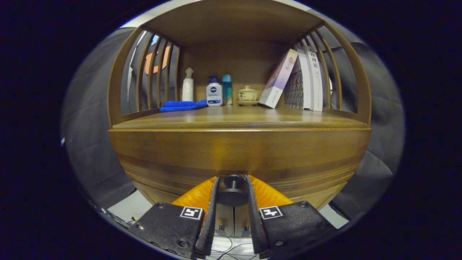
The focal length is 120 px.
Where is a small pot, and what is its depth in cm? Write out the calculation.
Location: (246, 94)
Edge pixels: (236, 93), (257, 93)
Span in the image = 257 − 236 = 21 px
Real span ≈ 7.0 cm
Distance from the camera = focal length × real span ÷ span in the image = 120 × 7.0 ÷ 21 = 40.0 cm
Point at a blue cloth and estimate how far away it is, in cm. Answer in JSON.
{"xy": [172, 105], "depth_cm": 32.9}
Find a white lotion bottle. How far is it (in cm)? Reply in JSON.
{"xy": [188, 81], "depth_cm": 39.5}
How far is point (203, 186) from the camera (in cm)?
10.6
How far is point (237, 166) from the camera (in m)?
0.13
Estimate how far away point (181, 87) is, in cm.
44.5
